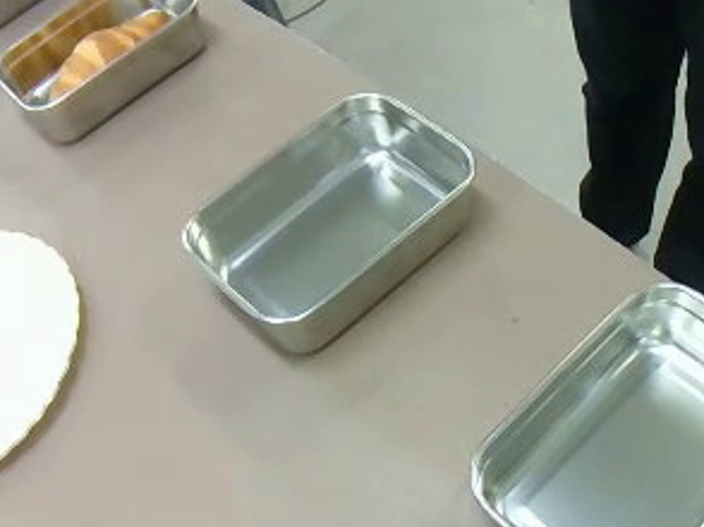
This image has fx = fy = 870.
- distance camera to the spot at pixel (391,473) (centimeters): 51.8
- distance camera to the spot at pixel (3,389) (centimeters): 60.2
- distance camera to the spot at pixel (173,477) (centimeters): 54.3
